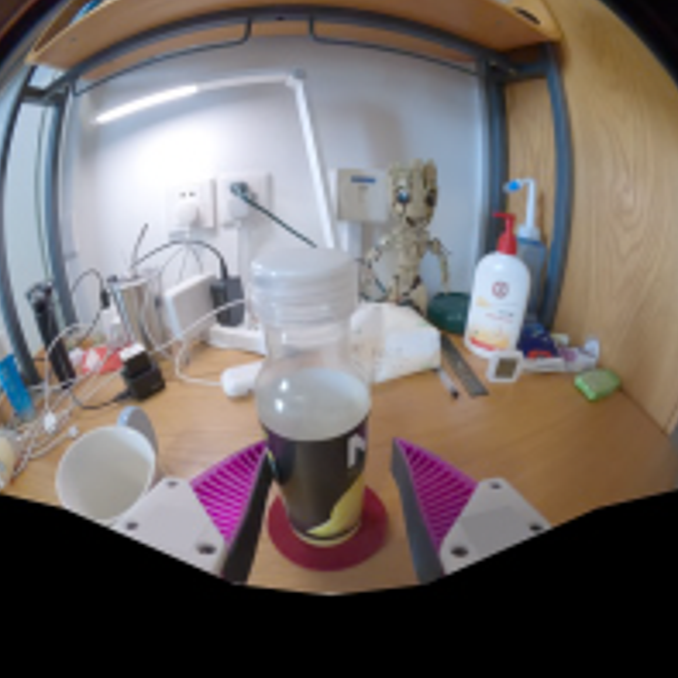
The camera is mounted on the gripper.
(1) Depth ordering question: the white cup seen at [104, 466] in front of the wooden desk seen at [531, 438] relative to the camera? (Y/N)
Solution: Y
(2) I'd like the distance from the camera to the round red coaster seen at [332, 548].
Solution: 0.171 metres
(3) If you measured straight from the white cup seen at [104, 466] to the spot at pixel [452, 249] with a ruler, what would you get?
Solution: 0.617 metres
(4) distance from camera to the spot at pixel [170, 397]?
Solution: 0.312 metres
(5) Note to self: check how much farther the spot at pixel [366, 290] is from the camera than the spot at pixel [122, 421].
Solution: 0.328 metres
